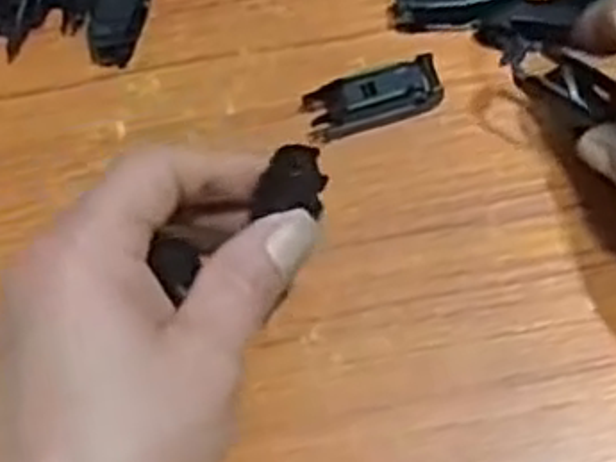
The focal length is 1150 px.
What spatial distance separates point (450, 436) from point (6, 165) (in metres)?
0.18

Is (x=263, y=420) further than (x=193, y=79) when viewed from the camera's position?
No

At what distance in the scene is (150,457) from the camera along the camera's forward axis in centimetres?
30.5

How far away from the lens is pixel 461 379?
0.38m

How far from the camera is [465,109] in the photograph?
414 mm

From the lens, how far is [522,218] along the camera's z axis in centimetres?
39.9

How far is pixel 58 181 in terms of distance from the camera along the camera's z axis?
1.358 feet

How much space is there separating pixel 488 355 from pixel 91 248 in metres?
0.14

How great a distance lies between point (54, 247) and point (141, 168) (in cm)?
3.5

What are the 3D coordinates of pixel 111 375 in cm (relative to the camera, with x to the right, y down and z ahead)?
(-5.1, 3.8, 30.6)

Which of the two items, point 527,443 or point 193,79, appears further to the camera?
point 193,79

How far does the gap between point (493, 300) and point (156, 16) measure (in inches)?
6.56

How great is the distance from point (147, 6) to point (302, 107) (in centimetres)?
7.6

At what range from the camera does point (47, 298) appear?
310 millimetres

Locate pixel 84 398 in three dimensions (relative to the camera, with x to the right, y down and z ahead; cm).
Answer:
(-5.7, 4.3, 30.2)

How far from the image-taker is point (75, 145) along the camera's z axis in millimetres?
419

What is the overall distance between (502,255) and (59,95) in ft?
0.56

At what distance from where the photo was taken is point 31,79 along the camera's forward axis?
1.406 feet

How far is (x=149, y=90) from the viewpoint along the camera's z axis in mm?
426

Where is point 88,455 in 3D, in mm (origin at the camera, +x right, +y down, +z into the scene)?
(-56, 57, 299)
